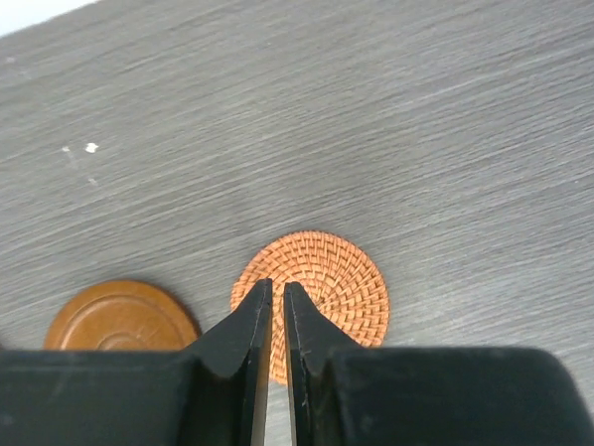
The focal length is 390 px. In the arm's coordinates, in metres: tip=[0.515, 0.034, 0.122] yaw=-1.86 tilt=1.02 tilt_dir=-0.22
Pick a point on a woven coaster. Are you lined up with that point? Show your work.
Woven coaster: at (340, 277)
Going straight down, the gripper lands at: (296, 292)
Gap right in the image ≈ 0.028 m
Gap up in the image ≈ 0.009 m
Image right, in the arm's axes = (cos(yaw), sin(yaw)) = (cos(-1.86), sin(-1.86)) = (-0.285, -0.958)
Image up, in the arm's axes = (-sin(yaw), cos(yaw)) = (0.958, -0.285)
Move = gap right * image right + gap up * image up = 0.028 * (-0.285, -0.958) + 0.009 * (0.958, -0.285) = (0.001, -0.029) m
Goal = tip + move = (0.515, 0.034) + (0.001, -0.029) = (0.516, 0.005) m
Distance to move = sqrt(0.001^2 + (-0.029)^2) = 0.029 m
Lined up (within 0.02 m)? 0.029 >= 0.02, so no
